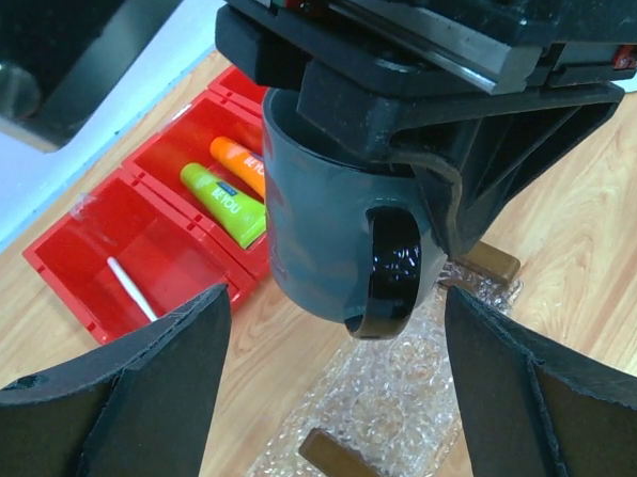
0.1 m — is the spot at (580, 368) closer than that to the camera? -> yep
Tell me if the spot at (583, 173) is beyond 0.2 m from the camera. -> yep
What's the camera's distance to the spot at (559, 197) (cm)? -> roughly 42.2 cm
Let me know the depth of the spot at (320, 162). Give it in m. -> roughly 0.150 m
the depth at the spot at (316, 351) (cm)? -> roughly 40.4 cm
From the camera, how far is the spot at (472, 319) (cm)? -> roughly 11.7 cm
